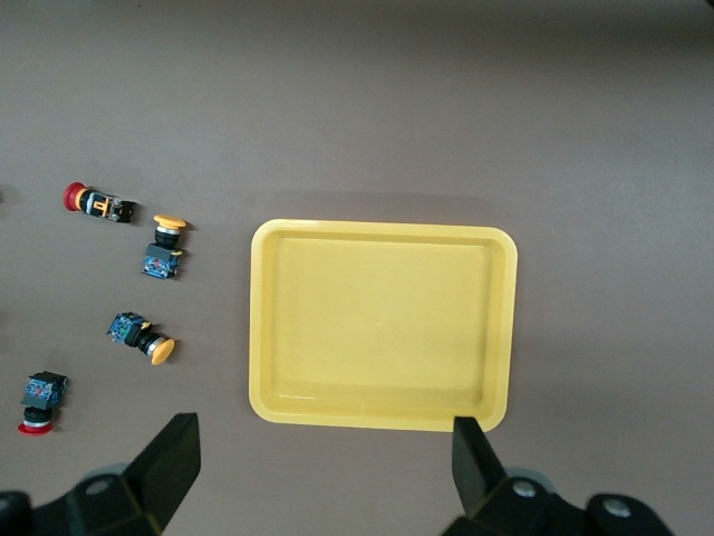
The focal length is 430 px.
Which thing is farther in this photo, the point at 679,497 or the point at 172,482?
the point at 679,497

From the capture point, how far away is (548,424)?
57.7 centimetres

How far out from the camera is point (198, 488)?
60.6 cm

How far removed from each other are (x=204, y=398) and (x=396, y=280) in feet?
1.017

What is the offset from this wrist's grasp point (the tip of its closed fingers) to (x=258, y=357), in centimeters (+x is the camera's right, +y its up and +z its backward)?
(-12.1, -5.5, -39.7)

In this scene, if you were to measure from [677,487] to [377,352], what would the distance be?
44.4 centimetres

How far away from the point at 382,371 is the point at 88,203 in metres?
0.434

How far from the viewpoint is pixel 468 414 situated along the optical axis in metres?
0.567

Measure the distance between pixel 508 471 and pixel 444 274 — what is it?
28.6 cm

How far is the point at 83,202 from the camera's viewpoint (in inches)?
21.33

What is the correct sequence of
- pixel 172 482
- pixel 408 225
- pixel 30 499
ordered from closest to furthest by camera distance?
pixel 172 482, pixel 408 225, pixel 30 499

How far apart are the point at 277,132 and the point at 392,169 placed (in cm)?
15.7

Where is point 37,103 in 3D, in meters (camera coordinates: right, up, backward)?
(-0.429, 0.221, -0.569)

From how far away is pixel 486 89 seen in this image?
0.546 meters

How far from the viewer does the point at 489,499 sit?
10.5 centimetres

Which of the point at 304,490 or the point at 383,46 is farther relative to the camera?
the point at 304,490

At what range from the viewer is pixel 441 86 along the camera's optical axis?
1.796ft

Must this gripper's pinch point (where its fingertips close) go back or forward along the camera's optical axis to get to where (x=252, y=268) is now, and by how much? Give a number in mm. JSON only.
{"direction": "forward", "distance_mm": 386}

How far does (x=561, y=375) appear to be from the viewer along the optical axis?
1.875 ft

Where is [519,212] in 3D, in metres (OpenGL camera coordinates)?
(0.206, 0.074, -0.556)

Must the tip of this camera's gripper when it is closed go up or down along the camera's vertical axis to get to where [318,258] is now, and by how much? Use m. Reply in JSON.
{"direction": "up", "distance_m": 0.075}

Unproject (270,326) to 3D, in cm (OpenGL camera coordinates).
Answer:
(-11.9, -7.6, -57.8)

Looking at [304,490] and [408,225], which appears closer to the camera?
[408,225]

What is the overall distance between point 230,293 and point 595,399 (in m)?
0.509

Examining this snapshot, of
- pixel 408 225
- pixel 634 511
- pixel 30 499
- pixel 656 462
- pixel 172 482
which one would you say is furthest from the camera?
pixel 30 499

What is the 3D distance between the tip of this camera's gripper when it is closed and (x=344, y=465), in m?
0.479

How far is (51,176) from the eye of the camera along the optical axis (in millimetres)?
576
